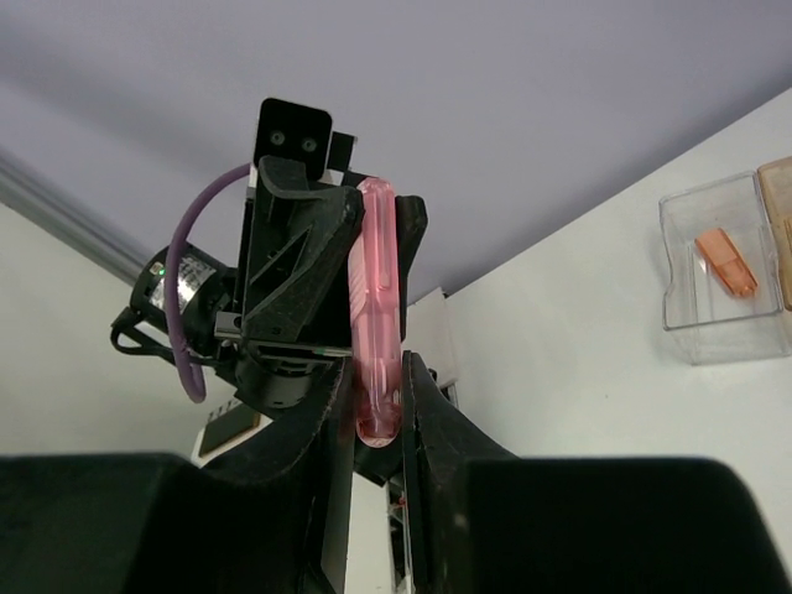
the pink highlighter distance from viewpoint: 15 centimeters
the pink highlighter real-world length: 9 centimeters
